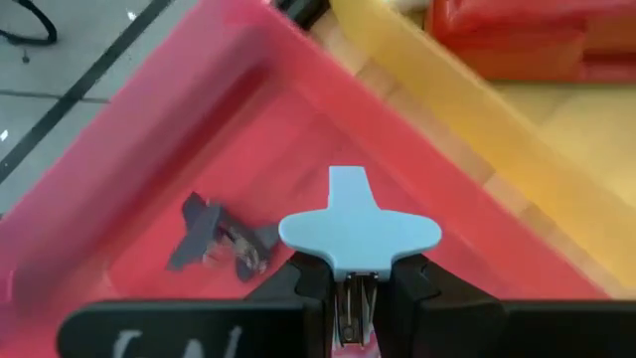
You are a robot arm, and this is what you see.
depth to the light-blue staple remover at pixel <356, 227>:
77 millimetres
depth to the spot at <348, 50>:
185 millimetres
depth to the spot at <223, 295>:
181 millimetres
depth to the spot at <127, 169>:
160 millimetres
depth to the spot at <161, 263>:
189 millimetres
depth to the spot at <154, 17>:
1257 millimetres
